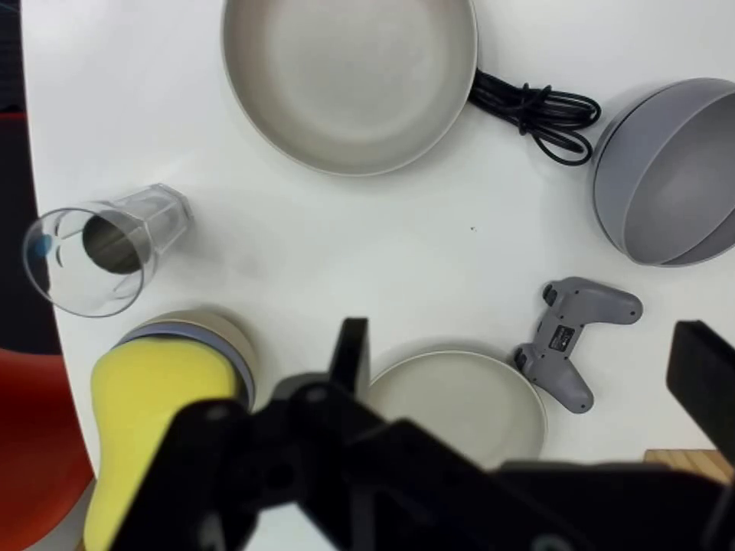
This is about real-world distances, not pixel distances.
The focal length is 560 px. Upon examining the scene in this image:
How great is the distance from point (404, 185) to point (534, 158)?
134 mm

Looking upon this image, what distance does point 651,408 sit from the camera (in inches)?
25.43

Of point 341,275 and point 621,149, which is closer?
point 621,149

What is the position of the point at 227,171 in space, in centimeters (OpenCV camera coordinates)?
(-14.1, -10.6, 58.3)

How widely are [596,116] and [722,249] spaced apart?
173 millimetres

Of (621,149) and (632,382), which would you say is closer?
(621,149)

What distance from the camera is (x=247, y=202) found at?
1.945ft

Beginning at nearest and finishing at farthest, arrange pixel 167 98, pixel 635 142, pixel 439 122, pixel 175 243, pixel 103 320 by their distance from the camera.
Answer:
pixel 635 142
pixel 439 122
pixel 167 98
pixel 175 243
pixel 103 320

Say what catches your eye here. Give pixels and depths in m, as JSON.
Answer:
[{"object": "dark grey bowls", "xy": [691, 172], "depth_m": 0.528}]

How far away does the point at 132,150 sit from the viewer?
58.3cm

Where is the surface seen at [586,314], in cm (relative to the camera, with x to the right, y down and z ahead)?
(22.9, 4.1, 57.2)

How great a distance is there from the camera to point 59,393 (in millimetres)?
1215

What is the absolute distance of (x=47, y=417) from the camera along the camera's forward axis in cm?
117.5

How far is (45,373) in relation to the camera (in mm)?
1202

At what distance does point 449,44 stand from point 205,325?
1.161 feet

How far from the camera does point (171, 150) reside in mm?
579

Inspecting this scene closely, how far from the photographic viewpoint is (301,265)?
61.4 cm

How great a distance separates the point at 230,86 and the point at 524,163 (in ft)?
0.942
